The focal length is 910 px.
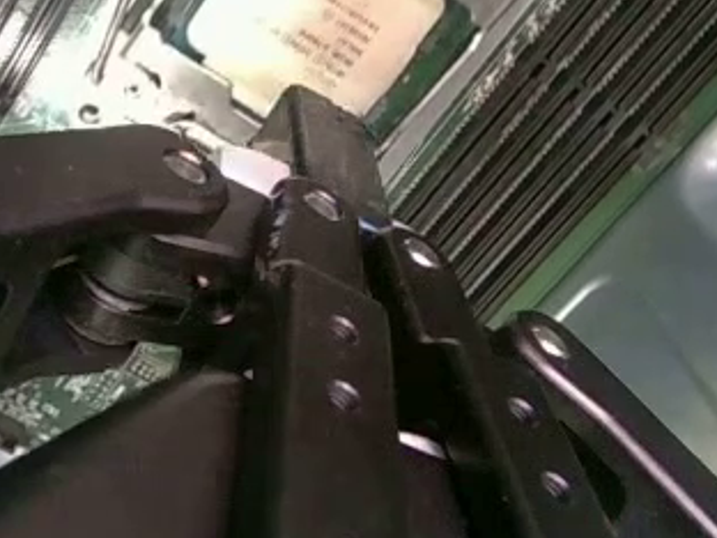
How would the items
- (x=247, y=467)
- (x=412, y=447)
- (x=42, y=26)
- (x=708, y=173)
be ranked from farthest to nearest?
(x=708, y=173), (x=42, y=26), (x=412, y=447), (x=247, y=467)

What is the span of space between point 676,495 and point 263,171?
69mm

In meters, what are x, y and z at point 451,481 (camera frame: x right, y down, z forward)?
(0.009, 0.021, 0.094)

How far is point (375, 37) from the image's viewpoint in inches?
7.57

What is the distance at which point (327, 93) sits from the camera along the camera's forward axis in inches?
7.77

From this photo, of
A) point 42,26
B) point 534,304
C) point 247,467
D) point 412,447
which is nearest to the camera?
point 247,467

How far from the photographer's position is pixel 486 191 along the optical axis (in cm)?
22.1

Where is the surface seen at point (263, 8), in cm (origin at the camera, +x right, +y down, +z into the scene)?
(-2.0, -5.5, 18.6)

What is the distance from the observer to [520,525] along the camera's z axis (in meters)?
0.082

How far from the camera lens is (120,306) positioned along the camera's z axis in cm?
10.6

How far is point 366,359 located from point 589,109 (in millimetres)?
139

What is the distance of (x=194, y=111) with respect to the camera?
19.8cm

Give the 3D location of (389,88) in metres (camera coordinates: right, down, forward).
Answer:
(0.007, -0.040, 0.200)

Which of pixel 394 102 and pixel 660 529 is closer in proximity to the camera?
pixel 660 529

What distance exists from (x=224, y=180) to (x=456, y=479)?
0.155 feet

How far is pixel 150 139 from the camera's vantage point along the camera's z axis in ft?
0.369

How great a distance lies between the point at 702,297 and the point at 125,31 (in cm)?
13.4

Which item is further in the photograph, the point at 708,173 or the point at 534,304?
the point at 534,304

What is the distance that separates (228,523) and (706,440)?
13.3 cm

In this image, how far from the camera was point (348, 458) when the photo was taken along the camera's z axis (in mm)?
77

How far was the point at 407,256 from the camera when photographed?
128mm

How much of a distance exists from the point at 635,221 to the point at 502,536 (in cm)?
15.8

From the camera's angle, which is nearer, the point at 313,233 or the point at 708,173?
the point at 313,233
